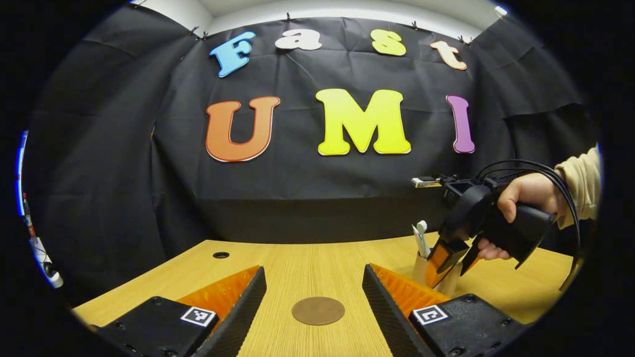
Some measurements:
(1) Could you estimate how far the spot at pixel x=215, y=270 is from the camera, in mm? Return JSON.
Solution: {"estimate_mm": 376}
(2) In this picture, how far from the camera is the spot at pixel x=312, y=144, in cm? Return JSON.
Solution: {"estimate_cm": 67.2}
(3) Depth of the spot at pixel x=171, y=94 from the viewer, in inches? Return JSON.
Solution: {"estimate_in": 22.5}
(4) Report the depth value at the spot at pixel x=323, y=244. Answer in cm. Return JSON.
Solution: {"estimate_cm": 60.8}
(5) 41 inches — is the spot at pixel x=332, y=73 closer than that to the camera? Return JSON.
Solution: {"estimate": true}
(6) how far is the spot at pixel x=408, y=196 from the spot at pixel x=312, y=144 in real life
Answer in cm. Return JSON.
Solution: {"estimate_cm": 40.7}
